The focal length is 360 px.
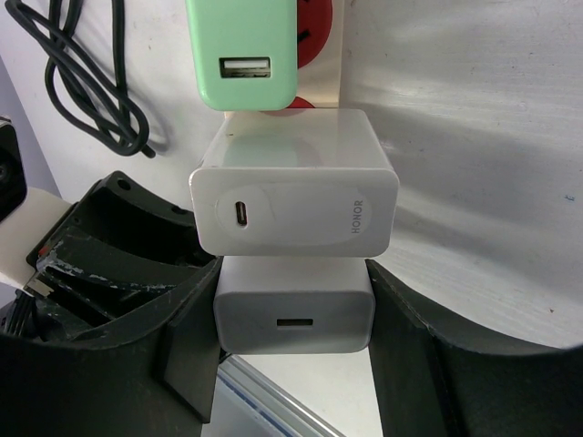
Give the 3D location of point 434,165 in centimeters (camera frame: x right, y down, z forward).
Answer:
(5.7, -2.5, 14.9)

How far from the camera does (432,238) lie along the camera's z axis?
0.17 meters

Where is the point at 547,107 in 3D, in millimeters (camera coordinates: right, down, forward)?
(81, -38, 115)

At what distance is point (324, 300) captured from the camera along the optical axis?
114mm

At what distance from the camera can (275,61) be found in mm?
106

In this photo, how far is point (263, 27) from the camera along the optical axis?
0.10 metres

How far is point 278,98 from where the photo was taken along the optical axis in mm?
112

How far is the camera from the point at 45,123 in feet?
1.51

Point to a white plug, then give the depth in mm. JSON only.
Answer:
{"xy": [292, 314], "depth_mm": 117}

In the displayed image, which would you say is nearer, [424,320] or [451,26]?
[424,320]

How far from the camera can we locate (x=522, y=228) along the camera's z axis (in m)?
0.14

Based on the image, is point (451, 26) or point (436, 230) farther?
point (436, 230)

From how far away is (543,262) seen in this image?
0.14m

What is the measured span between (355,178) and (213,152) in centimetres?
4.4

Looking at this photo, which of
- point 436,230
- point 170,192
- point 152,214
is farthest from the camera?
point 170,192

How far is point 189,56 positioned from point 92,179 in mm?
286

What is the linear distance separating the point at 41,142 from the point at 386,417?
0.59 metres
